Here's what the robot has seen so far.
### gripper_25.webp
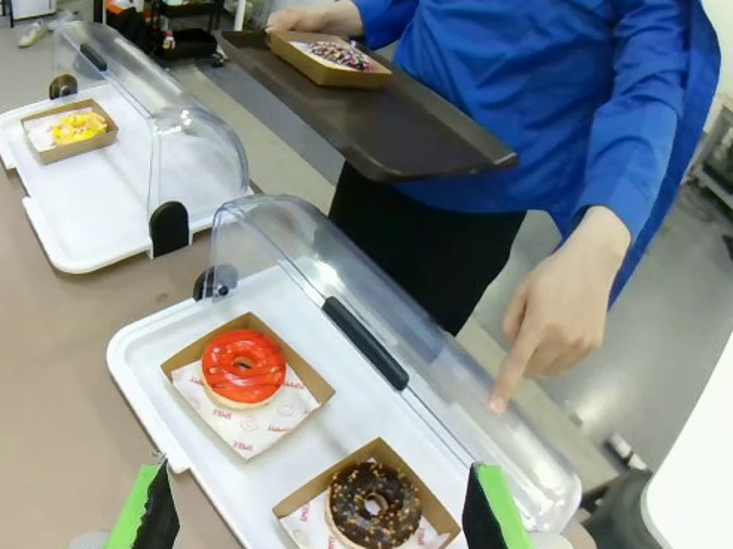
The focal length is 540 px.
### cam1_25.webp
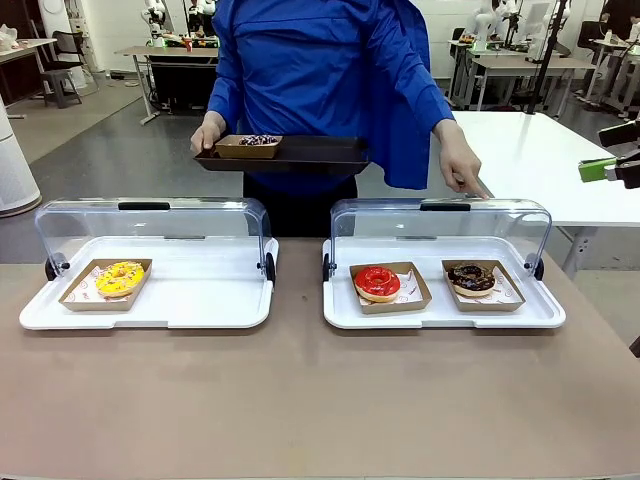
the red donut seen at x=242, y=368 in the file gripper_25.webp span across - 90 millimetres
